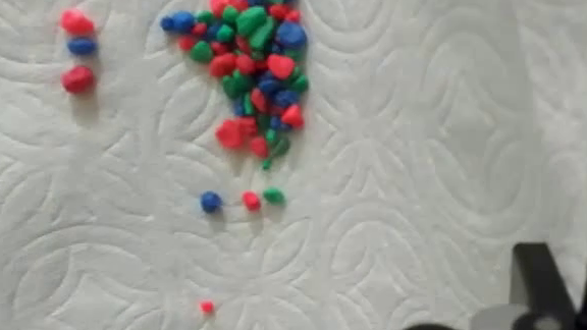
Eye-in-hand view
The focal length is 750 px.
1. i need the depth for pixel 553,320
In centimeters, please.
12.1 cm from the camera.
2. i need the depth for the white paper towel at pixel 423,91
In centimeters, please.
24.6 cm from the camera.
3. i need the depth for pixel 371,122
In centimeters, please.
25.2 cm from the camera.
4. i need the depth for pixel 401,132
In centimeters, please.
25.0 cm from the camera.
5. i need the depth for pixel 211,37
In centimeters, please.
24.9 cm from the camera.
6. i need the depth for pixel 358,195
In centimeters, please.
25.6 cm from the camera.
